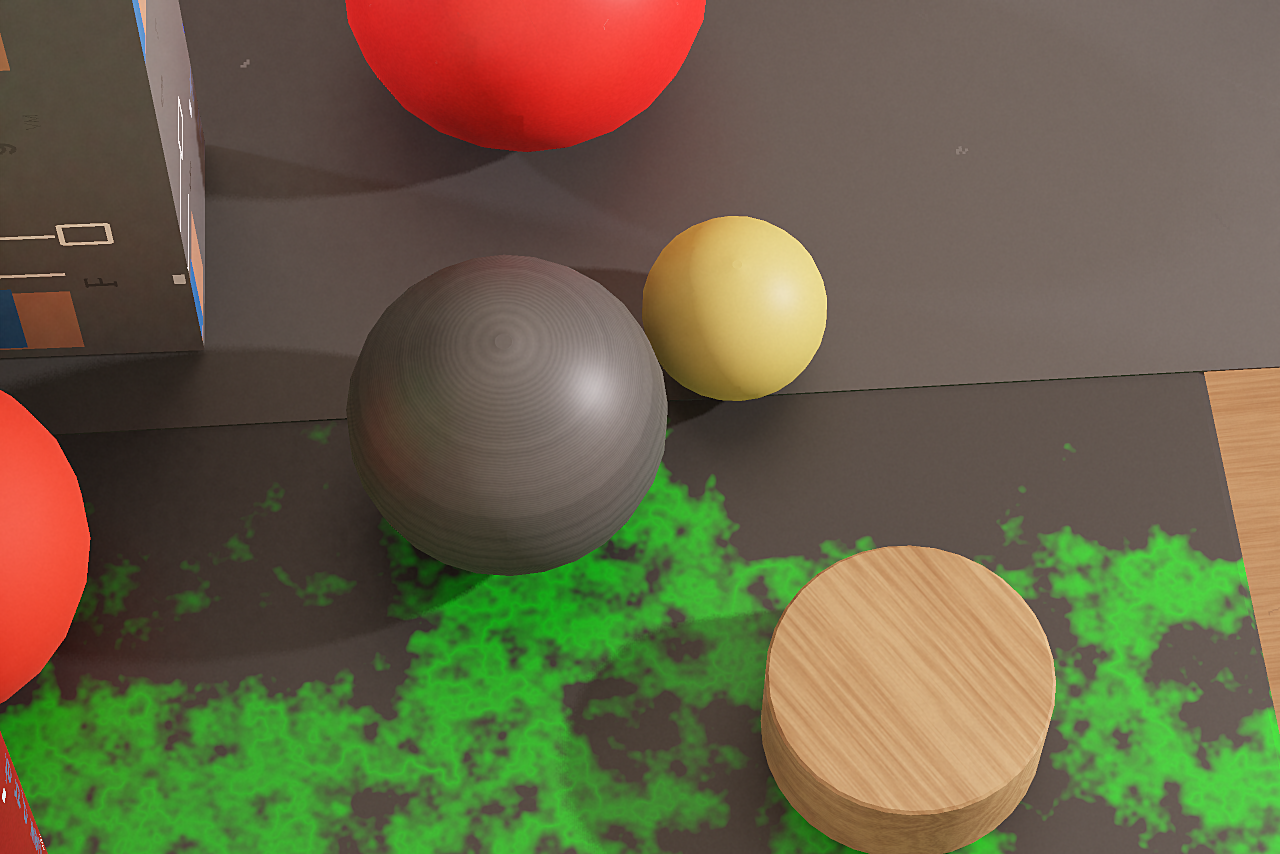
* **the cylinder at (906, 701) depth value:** 77.7 cm
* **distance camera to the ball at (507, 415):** 76.3 cm
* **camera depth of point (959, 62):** 87.4 cm
